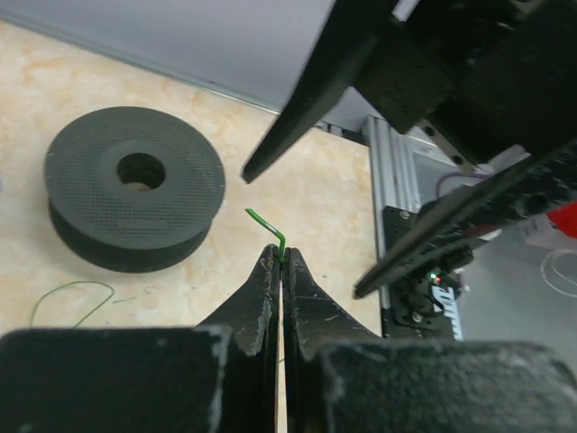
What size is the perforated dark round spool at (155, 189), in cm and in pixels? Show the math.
Physical size ≈ 18.8 cm
Opposite edges: (47, 189), (224, 189)
Size in pixels = 224 - 47 = 177 px
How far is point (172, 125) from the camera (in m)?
0.525
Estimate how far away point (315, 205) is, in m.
0.633
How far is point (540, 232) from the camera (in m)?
0.750
